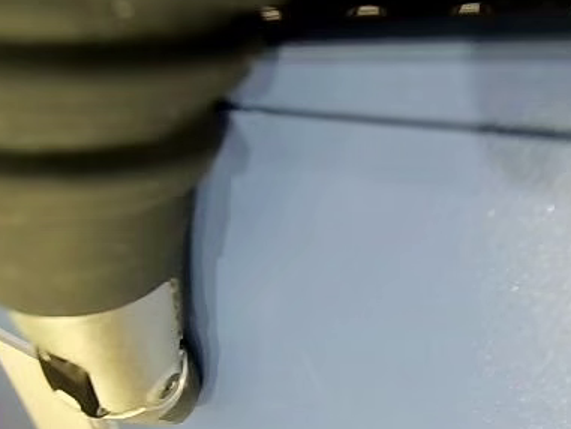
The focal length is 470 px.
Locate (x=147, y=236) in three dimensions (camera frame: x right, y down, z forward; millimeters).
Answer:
(-27, 4, 93)

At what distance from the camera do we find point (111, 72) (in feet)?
0.225

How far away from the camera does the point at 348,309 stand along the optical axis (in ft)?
0.288

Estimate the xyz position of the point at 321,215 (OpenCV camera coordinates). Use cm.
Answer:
(0.6, 0.0, 8.2)

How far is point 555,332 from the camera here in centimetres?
6.8

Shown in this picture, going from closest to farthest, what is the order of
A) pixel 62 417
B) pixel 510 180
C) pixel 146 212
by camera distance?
pixel 510 180
pixel 146 212
pixel 62 417

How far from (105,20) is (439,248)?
0.186 feet

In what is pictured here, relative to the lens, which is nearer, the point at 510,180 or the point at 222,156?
the point at 510,180

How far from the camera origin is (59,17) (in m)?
0.063

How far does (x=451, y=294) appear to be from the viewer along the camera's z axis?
74 millimetres

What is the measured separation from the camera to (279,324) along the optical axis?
0.331 feet

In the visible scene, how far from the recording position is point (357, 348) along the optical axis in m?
0.090

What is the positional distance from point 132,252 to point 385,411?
0.193 ft

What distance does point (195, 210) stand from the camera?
0.099m

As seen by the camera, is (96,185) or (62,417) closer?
(96,185)

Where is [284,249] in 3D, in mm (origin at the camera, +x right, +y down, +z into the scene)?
(0, 7, 91)

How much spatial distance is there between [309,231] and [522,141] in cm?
3.8

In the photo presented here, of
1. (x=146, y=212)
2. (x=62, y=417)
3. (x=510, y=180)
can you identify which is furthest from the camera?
(x=62, y=417)

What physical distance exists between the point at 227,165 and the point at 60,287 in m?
0.042

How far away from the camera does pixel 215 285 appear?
108 millimetres

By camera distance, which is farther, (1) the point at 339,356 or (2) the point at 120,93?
(1) the point at 339,356

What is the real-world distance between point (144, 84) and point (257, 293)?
4.9 cm

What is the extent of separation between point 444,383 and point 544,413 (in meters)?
0.016
